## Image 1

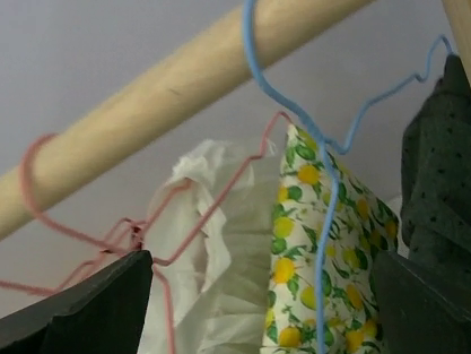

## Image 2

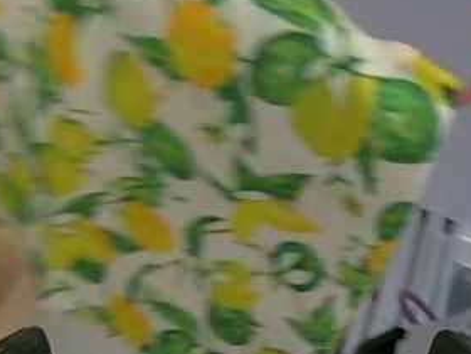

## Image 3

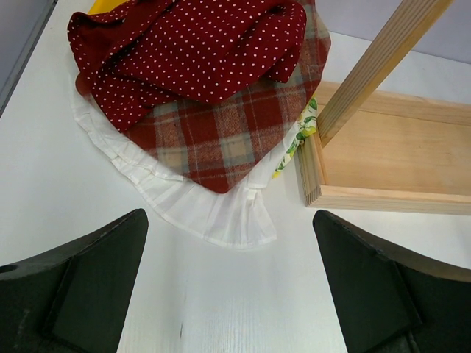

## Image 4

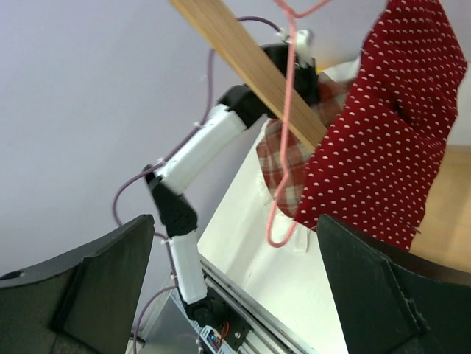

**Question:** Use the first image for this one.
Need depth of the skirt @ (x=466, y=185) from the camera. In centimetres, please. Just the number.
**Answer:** 32.9

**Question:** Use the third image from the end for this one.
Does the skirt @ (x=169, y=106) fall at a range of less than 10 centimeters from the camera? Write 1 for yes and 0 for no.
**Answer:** 0

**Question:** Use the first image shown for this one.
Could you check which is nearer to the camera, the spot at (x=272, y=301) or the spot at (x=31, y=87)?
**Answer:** spot at (x=272, y=301)

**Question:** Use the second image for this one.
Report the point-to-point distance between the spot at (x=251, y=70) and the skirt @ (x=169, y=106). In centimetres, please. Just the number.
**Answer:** 3.2

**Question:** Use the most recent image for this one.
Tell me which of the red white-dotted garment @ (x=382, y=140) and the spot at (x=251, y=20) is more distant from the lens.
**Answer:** spot at (x=251, y=20)

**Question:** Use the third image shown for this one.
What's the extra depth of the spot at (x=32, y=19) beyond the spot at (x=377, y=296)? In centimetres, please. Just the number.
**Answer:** 43.3

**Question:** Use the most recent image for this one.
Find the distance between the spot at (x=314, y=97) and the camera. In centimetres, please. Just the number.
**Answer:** 60.2

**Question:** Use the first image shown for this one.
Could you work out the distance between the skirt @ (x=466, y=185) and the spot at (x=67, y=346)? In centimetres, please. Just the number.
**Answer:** 32.2

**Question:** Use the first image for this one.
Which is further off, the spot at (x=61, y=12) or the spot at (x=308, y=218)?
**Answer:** spot at (x=61, y=12)

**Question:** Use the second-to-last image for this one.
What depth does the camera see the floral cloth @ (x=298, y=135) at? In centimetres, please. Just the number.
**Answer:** 47.6

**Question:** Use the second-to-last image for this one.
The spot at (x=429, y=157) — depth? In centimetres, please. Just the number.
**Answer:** 57.5

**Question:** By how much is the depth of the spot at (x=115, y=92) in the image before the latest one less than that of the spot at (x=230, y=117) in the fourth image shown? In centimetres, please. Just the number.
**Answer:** 9.9

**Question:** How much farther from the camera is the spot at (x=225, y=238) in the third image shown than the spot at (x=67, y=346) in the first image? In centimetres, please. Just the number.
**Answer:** 31.8

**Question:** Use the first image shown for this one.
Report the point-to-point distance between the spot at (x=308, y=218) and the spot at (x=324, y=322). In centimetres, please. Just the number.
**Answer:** 9.2

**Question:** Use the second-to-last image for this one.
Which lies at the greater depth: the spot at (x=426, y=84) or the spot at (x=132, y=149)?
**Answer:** spot at (x=426, y=84)

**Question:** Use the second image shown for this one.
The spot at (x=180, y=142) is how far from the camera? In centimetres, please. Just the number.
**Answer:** 20.4

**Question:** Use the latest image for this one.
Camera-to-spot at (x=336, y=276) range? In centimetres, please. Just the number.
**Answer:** 12.1

